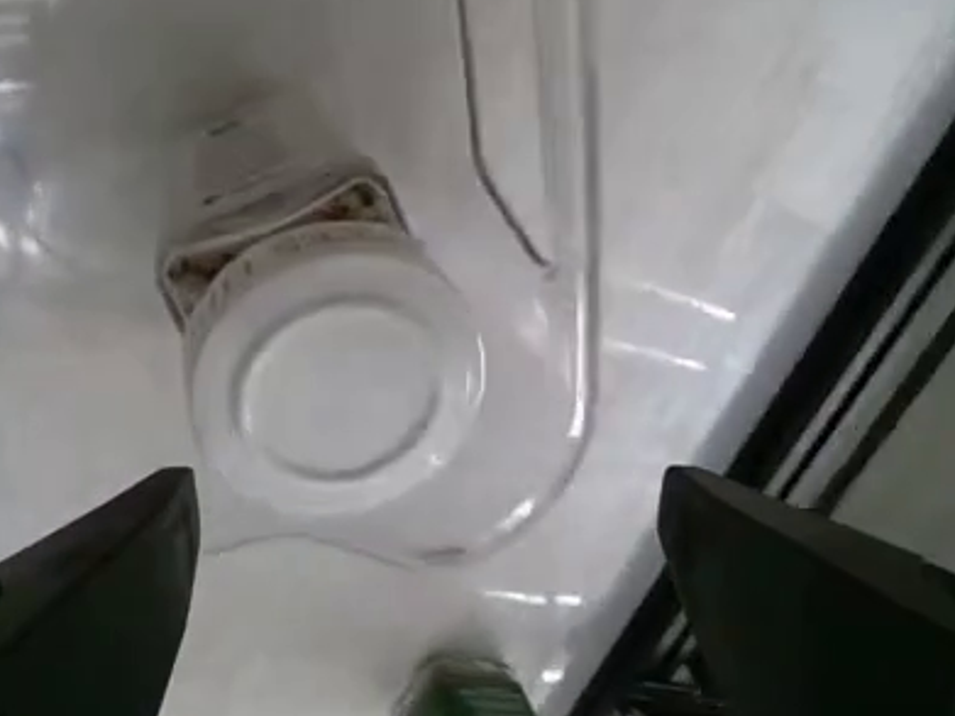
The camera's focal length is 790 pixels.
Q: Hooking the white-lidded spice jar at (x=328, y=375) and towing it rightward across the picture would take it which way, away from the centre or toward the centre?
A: toward the centre
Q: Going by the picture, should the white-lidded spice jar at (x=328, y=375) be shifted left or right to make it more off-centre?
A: left
